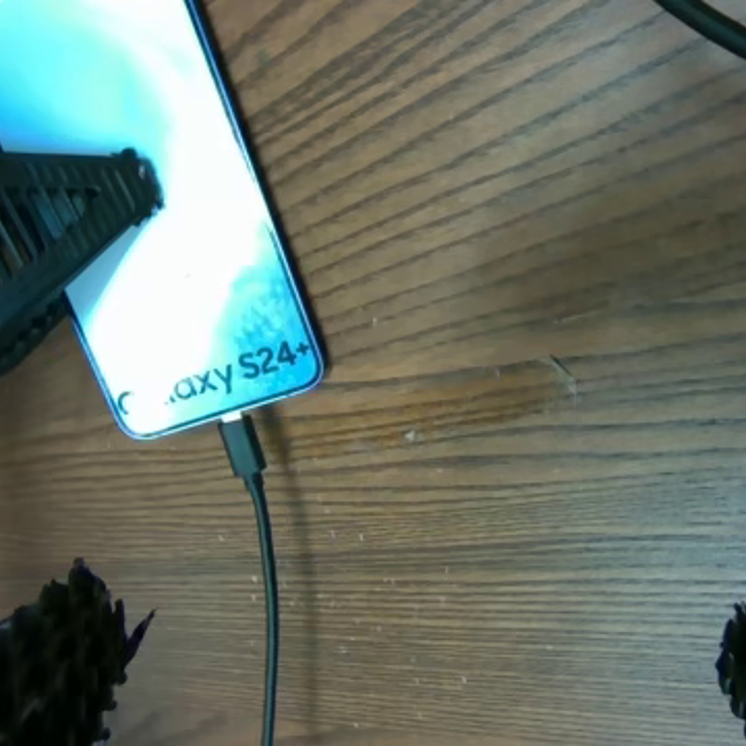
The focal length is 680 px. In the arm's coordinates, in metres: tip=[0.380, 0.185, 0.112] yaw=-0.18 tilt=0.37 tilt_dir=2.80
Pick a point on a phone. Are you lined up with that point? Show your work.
Phone: at (92, 71)
Where the gripper would land: (589, 353)
Error right in the image ≈ -0.166 m
Error up in the image ≈ 0.079 m
Image right, in the arm's axes = (cos(yaw), sin(yaw)) = (cos(-0.18), sin(-0.18)) = (0.984, -0.179)
Image up, in the arm's axes = (-sin(yaw), cos(yaw)) = (0.179, 0.984)
Move = error right · image right + error up · image up = -0.166 · (0.984, -0.179) + 0.079 · (0.179, 0.984) = (-0.149, 0.107) m
New position = tip + move = (0.380, 0.185) + (-0.149, 0.107) = (0.231, 0.292) m
Distance to move = √((-0.149)² + 0.107²) = 0.183 m
Lined up (within 0.02 m)? 0.183 ≥ 0.02, so no
